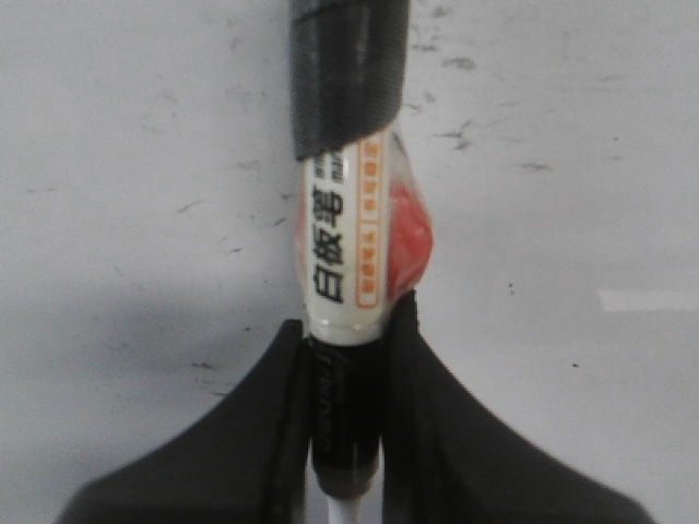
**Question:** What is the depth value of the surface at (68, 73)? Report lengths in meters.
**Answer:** Roughly 0.125 meters.

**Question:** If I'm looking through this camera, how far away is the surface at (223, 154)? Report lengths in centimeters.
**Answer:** About 13.1 centimeters.

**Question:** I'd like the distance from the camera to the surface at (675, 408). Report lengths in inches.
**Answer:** That's 6.2 inches.

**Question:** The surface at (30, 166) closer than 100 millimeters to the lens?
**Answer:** No

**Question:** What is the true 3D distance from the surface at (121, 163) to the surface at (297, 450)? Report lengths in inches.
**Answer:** roughly 3.5 inches

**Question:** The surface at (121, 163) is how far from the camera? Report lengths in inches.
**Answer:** The camera is 5.3 inches from the surface at (121, 163).

